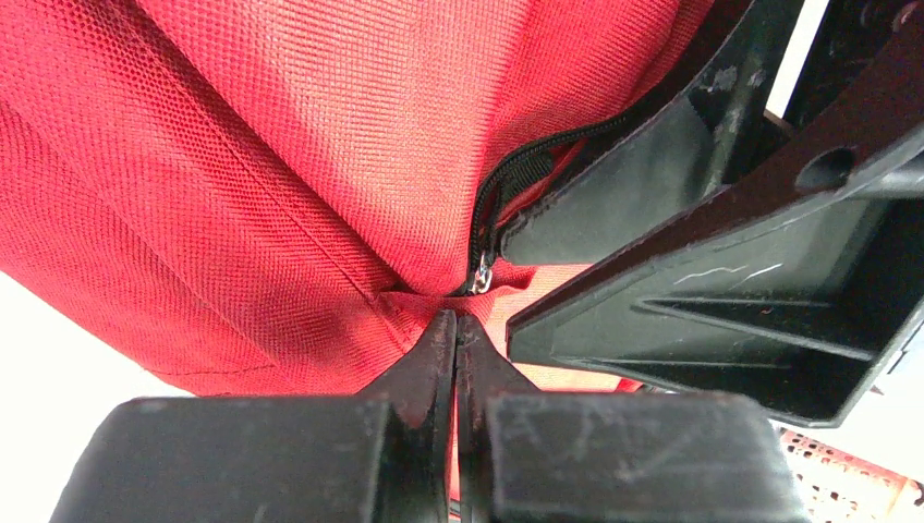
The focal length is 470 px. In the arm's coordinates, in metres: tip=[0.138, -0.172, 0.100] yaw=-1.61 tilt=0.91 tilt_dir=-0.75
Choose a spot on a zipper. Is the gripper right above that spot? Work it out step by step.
Zipper: at (527, 163)
Spot straight below the gripper: (453, 321)
Offset right in the image ~ 0.012 m
Offset up in the image ~ 0.049 m
Image right, in the arm's axes = (cos(yaw), sin(yaw)) = (cos(-1.61), sin(-1.61)) = (-0.039, -0.999)
Image up, in the arm's axes = (-sin(yaw), cos(yaw)) = (0.999, -0.039)
Move = offset right * image right + offset up * image up = 0.012 * (-0.039, -0.999) + 0.049 * (0.999, -0.039) = (0.048, -0.014) m
Goal = tip + move = (0.138, -0.172) + (0.048, -0.014) = (0.186, -0.186) m
Distance to move = sqrt(0.048**2 + (-0.014)**2) = 0.050 m
Lined up (within 0.02 m)? 0.050 >= 0.02, so no
